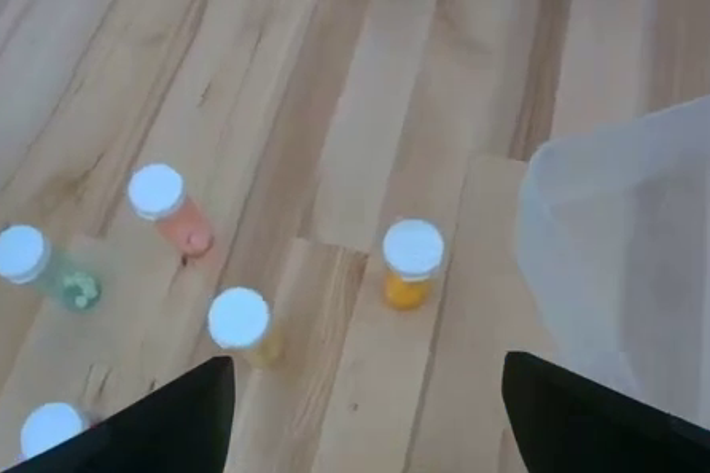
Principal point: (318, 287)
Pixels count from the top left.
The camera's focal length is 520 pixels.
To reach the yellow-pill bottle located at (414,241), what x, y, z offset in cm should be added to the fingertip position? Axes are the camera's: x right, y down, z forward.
(3.2, -3.9, 11.6)
